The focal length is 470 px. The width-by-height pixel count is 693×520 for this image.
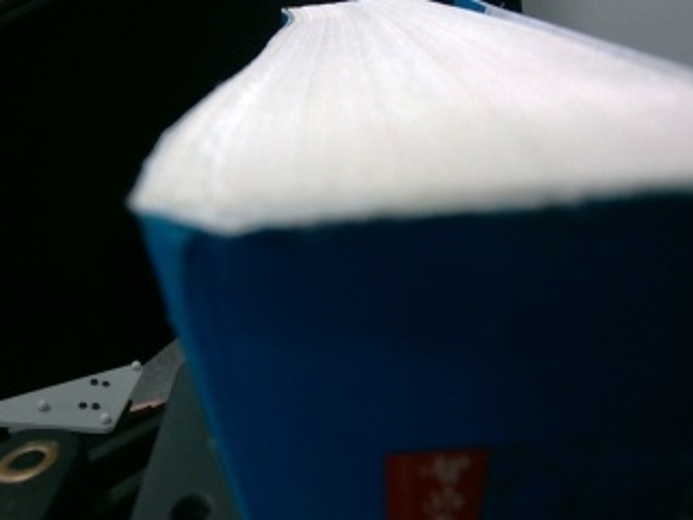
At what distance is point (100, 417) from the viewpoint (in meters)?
0.277

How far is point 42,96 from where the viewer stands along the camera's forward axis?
3.193ft

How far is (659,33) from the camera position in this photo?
124.2 centimetres

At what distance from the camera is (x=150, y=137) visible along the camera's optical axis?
3.801ft

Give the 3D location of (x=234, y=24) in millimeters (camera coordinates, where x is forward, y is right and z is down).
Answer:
(1183, -283, -596)

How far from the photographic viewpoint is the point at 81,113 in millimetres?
1038

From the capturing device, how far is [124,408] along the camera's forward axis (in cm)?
29.0

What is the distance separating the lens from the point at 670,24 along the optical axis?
3.990ft

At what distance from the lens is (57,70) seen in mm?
972

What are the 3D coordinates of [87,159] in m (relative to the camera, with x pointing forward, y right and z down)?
(1.083, -0.604, -0.235)

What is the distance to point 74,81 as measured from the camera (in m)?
1.003
